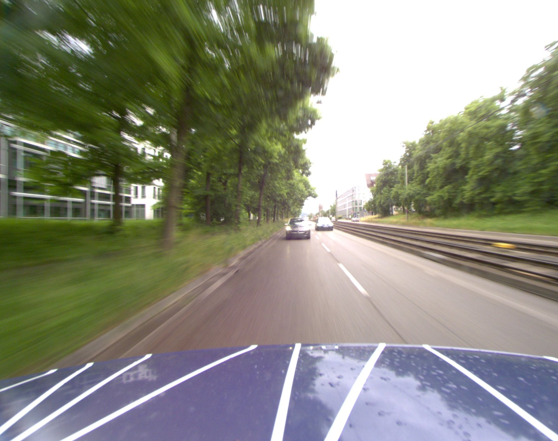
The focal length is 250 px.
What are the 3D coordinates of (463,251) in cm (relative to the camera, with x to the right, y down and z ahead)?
(772, 127, 974)

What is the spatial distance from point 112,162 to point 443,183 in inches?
1534

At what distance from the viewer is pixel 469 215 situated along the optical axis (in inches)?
1166

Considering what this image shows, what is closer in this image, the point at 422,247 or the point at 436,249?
the point at 436,249

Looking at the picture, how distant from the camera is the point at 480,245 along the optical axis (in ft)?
37.6

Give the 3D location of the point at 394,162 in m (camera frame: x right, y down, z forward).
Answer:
(29.41, -14.51, 60.51)

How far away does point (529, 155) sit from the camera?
70.2 ft

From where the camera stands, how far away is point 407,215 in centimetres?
4302

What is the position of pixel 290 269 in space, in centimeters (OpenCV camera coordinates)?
(43, 155, 799)

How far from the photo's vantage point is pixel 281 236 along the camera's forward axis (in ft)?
69.3

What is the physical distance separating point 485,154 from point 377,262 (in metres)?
28.5

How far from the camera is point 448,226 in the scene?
28.9 m

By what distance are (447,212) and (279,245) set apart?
3630 cm

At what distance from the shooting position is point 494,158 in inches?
938

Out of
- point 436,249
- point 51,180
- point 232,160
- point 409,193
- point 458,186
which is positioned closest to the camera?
point 436,249

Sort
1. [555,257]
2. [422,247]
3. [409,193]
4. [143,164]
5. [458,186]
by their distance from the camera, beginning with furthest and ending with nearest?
[409,193]
[458,186]
[143,164]
[422,247]
[555,257]

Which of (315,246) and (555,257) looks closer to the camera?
(555,257)

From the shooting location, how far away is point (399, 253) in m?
10.0

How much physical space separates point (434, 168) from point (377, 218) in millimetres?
30702

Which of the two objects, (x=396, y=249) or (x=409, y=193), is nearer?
(x=396, y=249)

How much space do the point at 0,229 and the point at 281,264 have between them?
38.8ft

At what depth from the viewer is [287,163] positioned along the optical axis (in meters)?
19.0

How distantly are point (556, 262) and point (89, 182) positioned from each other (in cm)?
2314
